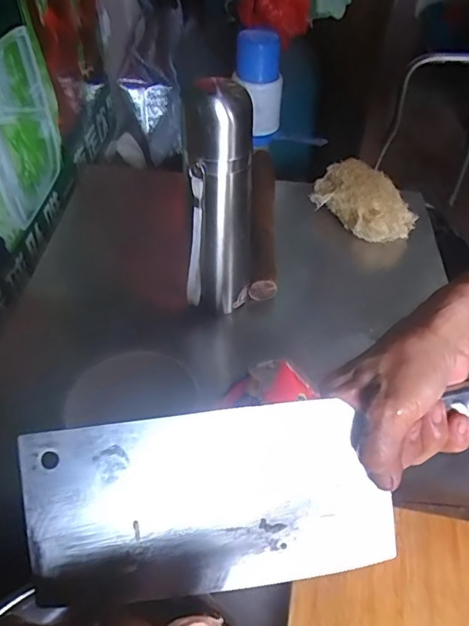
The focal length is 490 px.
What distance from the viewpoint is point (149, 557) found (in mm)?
292

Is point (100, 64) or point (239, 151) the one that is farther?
point (100, 64)

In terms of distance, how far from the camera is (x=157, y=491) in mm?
296

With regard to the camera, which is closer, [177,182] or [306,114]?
[177,182]

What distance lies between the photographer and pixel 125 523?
0.962ft

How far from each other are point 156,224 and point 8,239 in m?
0.19

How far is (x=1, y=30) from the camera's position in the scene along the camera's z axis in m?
0.60

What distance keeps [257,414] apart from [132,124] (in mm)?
917

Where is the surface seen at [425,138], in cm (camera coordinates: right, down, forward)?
(72.3, -66.2, 183.7)

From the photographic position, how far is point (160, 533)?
29.5 centimetres

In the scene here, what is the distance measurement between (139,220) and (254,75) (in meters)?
0.30

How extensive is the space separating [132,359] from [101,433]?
0.28 meters

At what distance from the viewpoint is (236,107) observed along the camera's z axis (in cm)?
41.1

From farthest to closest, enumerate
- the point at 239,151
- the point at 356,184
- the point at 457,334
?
the point at 356,184
the point at 239,151
the point at 457,334

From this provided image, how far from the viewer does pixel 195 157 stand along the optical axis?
429mm

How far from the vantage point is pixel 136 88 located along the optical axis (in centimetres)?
106.7

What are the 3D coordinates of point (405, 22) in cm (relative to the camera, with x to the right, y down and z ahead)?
(32.1, -54.4, 91.1)

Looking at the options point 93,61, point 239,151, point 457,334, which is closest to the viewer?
point 457,334

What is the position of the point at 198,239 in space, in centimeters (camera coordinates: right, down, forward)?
(-3.4, -7.1, 48.2)

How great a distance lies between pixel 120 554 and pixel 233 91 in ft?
1.17

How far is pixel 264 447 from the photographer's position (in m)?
0.30

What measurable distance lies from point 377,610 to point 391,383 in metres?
0.19

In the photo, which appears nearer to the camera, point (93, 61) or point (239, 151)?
point (239, 151)
